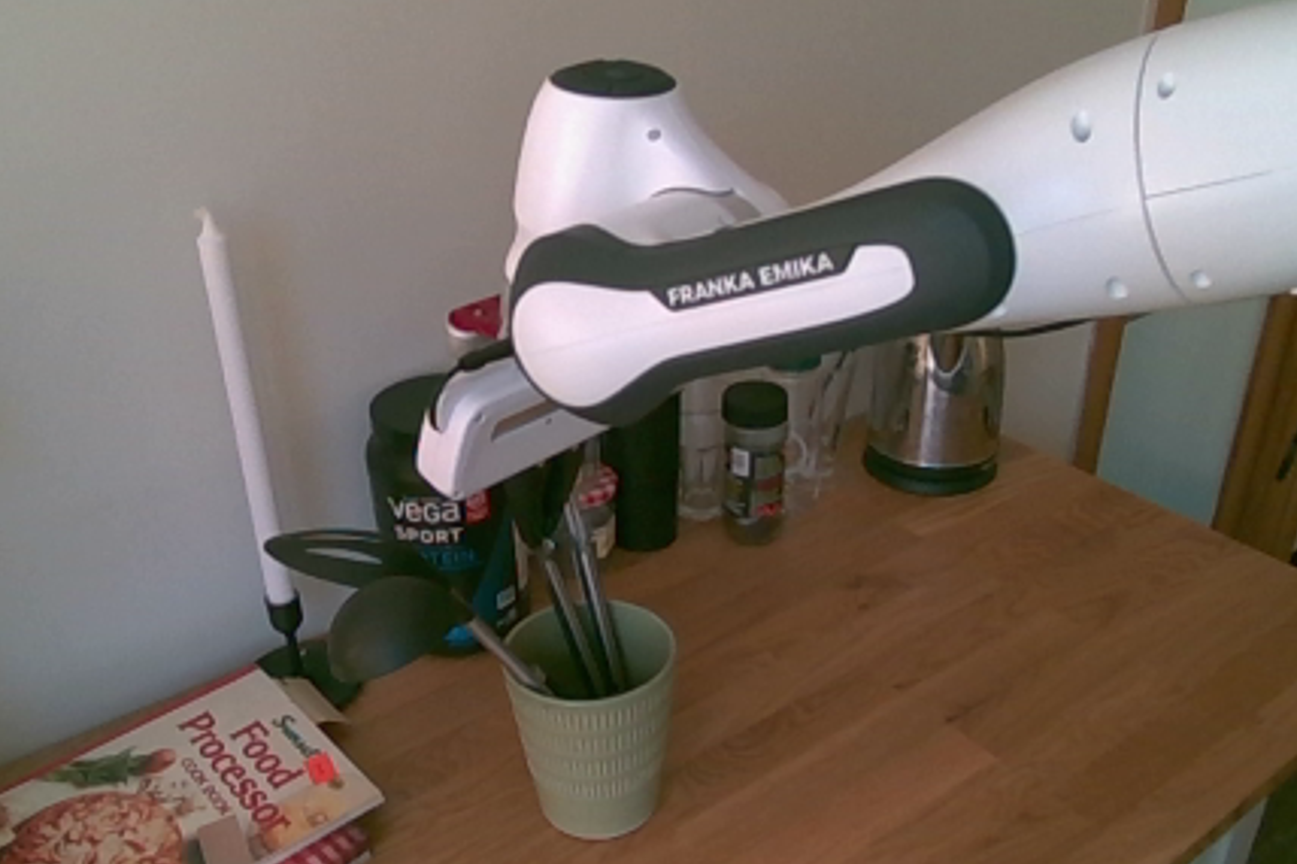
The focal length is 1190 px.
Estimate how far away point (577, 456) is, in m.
0.830
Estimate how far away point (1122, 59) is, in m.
0.461
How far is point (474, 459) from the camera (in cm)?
73.1
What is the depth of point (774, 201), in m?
0.648
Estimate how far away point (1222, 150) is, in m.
0.423
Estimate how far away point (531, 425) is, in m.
0.756
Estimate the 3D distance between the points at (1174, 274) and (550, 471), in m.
0.453
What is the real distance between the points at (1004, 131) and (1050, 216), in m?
0.040
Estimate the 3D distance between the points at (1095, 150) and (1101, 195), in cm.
1.7
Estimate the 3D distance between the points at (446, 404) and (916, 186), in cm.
32.8
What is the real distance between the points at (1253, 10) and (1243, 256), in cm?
9.0
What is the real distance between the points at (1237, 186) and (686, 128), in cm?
29.9
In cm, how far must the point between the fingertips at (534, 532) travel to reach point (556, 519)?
2.2
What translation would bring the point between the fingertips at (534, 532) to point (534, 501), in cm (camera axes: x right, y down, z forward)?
0.4, -2.3, -4.7
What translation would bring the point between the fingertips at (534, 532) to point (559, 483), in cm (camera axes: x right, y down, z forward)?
2.1, -3.5, -3.8
